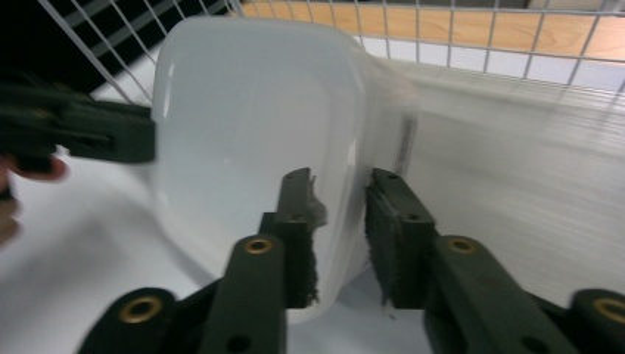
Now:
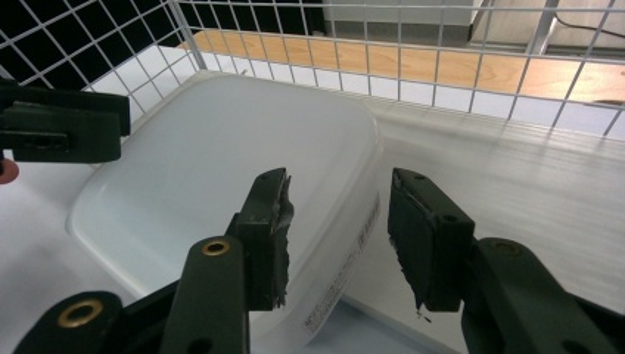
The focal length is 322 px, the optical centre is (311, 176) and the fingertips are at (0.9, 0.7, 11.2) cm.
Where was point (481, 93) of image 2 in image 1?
[539, 57]
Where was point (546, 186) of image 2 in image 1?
[605, 154]
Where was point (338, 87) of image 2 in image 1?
[384, 54]
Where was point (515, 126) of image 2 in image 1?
[575, 91]
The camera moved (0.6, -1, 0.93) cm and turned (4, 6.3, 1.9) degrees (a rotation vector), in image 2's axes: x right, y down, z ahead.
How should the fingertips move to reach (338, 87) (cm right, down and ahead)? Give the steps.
Match in image 1: (384, 54)
Lens distortion: small
Without the rotation = (384, 54) rotated by (-4, -6.3, -1.9) degrees = (343, 79)
Disparity in y = 79 - 87 = -8 px, too small to triangulate
Depth by eye ~ 30.2 cm
Right of the camera = (x - centre x) * depth / focal length = (338 - 311) * 30.2 / 322 = 2.5 cm
Down from the camera = (y - centre y) * depth / focal length = (87 - 176) * 30.2 / 322 = -8.3 cm
Offset = (right, down, depth) - fingertips = (2.5, -8.3, 30.2) - (0.9, 0.7, 11.2) = (1.6, -9.0, 19.0) cm
Between the fingers? no
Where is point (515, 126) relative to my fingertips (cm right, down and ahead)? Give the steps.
Match in image 1: (575, 91)
Lens distortion: small
Without the rotation = (575, 91) rotated by (-4, -6.3, -1.9) degrees = (515, 113)
Disparity in y = 113 - 126 = -13 px
Pixels from centre = 113 - 176 = -63 px
Depth = (focal length * move down - pixels from centre * move ahead) / disparity = (322 * (-1) - (-63) * 0.93) / (-13) = (-322 - (-58.59)) / (-13) = -263.41 / (-13) = 20.3 cm
Right of the camera = (x - centre x) * depth / focal length = (515 - 311) * 20.3 / 322 = 12.9 cm
Down from the camera = (y - centre y) * depth / focal length = (126 - 176) * 20.3 / 322 = -3.2 cm
Offset = (right, down, depth) - fingertips = (12.9, -3.2, 20.3) - (0.9, 0.7, 11.2) = (12.0, -3.9, 9.1) cm
Between the fingers? no
